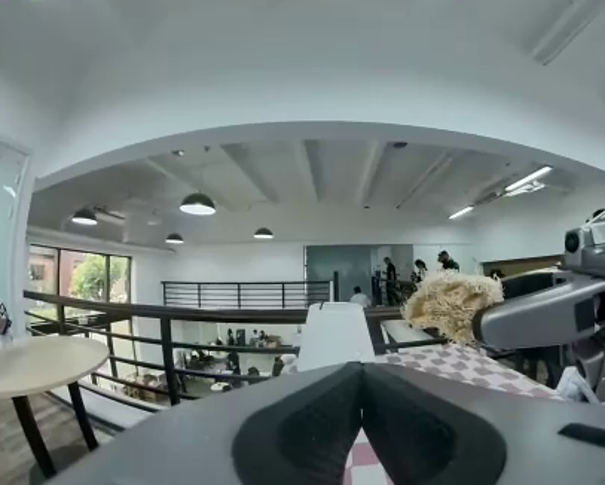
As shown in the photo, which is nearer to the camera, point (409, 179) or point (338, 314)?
point (338, 314)

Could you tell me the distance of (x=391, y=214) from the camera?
21.156 feet

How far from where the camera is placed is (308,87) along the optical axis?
4.605 feet

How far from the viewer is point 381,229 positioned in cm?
646.0

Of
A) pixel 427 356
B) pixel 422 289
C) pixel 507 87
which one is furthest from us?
pixel 507 87

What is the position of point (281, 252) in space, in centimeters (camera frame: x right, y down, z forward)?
(-64.1, 29.2, 696.0)

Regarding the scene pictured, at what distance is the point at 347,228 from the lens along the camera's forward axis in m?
6.615

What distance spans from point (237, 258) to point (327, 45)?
6439 mm

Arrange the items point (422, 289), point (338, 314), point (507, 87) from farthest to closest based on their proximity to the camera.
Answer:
1. point (507, 87)
2. point (338, 314)
3. point (422, 289)

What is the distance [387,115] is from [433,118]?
33.8 centimetres

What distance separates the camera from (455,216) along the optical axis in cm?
582.8

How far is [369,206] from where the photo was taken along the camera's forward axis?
21.467 ft

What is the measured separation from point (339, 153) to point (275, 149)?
132.8 cm

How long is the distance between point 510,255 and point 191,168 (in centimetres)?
865.3

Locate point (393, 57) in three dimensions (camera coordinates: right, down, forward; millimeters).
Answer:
(611, -1447, 1355)

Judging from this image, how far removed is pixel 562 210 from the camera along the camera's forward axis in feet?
9.778

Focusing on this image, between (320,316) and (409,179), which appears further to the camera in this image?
(409,179)

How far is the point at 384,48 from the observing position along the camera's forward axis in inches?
54.01

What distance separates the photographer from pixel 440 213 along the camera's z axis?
6.243 m

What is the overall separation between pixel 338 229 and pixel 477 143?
212.02 inches

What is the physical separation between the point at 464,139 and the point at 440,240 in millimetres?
5862

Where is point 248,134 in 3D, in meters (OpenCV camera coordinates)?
(-0.393, -0.747, 1.526)

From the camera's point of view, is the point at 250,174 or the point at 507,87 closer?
the point at 507,87
